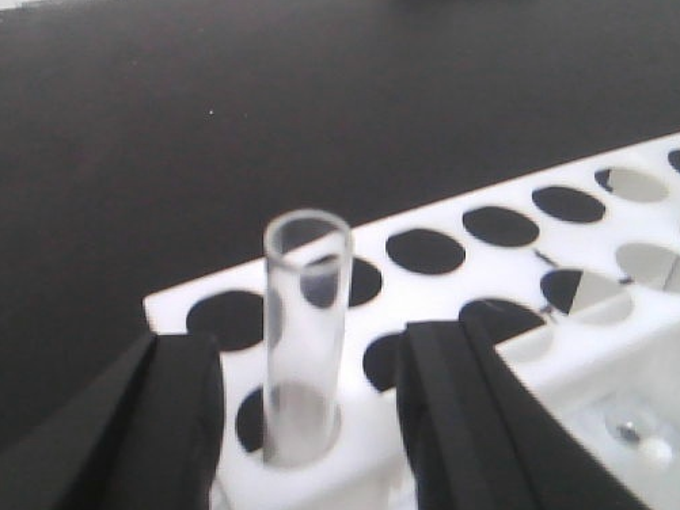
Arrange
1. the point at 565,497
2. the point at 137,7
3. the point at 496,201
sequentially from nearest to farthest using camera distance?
the point at 565,497 < the point at 496,201 < the point at 137,7

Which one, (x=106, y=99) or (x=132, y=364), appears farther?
(x=106, y=99)

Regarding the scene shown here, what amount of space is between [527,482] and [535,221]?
0.464ft

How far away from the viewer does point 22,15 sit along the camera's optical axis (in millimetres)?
575

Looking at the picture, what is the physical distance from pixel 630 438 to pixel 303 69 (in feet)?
1.19

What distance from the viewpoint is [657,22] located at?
62.8cm

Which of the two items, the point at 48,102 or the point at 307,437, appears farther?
the point at 48,102

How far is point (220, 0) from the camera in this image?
2.064ft

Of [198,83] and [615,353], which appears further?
[198,83]

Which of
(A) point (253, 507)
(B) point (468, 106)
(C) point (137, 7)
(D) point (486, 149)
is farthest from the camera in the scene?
(C) point (137, 7)

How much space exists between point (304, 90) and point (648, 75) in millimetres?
272

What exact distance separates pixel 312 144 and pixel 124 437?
34.9cm

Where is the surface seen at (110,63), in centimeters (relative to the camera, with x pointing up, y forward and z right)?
(15.0, 50.7, -17.9)

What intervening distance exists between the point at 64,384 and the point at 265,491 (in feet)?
0.53

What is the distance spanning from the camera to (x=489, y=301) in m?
0.19

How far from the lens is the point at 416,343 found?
0.369ft

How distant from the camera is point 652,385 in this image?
9.89 inches

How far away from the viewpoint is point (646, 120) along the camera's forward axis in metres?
0.47

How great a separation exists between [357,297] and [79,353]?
0.15 m

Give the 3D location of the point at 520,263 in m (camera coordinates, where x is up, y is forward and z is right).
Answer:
(-0.002, 0.195, 0.051)

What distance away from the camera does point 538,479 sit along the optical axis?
0.262 feet

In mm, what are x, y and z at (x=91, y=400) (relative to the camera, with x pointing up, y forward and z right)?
(-20, 93, -34)

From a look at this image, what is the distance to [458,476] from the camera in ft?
0.27
